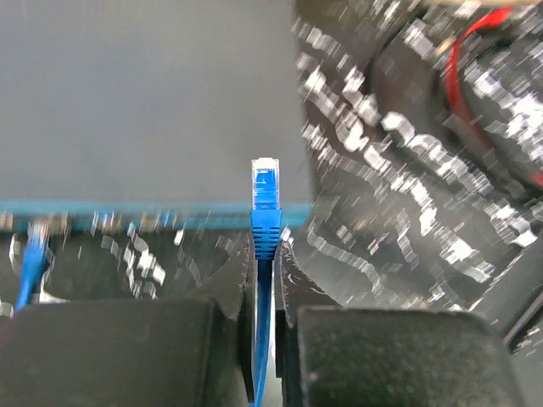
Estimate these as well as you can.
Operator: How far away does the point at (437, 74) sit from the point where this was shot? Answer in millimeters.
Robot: Maybe 370 mm.
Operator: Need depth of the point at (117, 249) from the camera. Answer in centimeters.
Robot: Roughly 26.0 cm.
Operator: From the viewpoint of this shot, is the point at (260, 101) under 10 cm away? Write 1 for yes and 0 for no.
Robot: 0
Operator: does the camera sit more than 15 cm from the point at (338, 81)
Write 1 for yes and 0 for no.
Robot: 1
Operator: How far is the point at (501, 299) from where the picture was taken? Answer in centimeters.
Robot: Somewhere near 28.0 cm.
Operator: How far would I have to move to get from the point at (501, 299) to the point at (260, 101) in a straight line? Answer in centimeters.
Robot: I'd say 26.5 cm.
